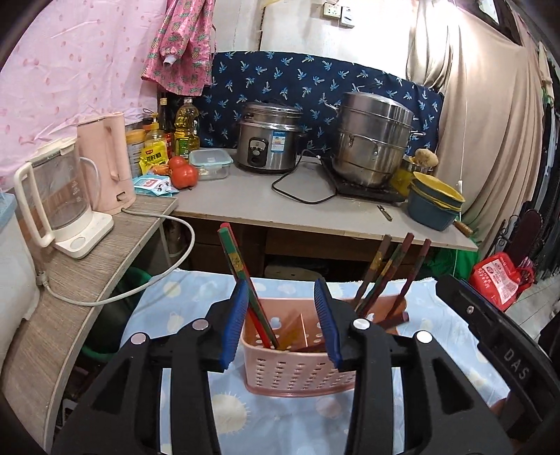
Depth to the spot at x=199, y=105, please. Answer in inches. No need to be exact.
Approximately 36in.
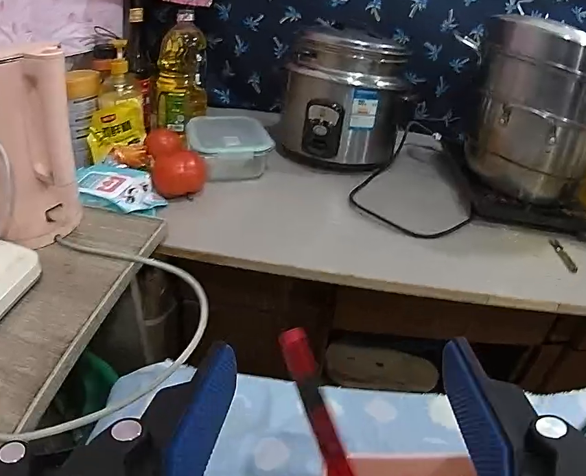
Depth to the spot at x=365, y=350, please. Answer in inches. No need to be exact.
Approximately 40in.
